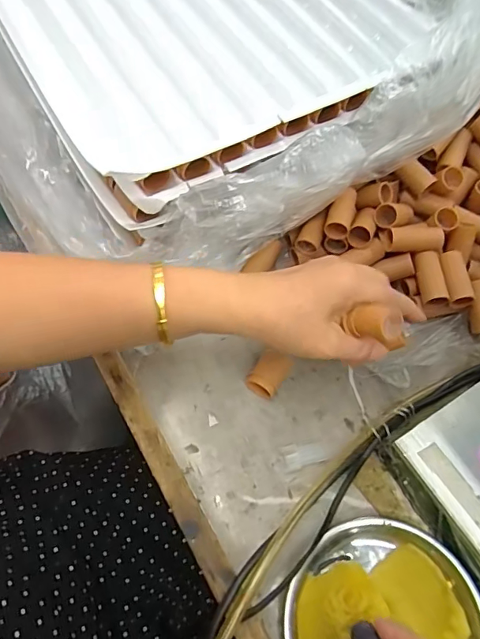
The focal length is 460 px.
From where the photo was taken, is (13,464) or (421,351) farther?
(13,464)

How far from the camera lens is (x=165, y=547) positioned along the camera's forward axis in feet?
1.406

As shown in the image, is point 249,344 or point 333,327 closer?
point 333,327

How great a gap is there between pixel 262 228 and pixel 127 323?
145mm

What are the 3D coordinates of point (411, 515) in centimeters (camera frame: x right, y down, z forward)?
(12.9, 14.7, 34.9)

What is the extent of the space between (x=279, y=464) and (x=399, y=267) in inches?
7.84

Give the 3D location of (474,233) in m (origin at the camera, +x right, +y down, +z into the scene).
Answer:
(0.208, -0.076, 0.411)

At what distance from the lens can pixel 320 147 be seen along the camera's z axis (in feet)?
1.081

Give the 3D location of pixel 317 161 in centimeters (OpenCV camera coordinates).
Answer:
(5.4, -11.1, 32.4)

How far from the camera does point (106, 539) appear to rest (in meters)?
0.403

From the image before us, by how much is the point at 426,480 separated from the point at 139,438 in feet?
0.671

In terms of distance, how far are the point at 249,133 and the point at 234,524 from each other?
287 mm

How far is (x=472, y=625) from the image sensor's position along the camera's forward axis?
12.33 inches

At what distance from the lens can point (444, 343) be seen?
40.4 centimetres

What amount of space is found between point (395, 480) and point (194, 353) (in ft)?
0.622

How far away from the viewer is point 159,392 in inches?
15.07

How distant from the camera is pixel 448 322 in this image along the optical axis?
41.1cm

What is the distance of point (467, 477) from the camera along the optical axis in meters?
0.315

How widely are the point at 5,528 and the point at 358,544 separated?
0.271m

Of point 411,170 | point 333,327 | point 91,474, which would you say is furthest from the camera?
point 91,474

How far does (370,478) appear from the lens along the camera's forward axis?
1.177 ft

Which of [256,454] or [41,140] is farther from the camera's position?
[41,140]

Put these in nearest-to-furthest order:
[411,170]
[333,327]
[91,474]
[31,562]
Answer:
[333,327], [31,562], [411,170], [91,474]
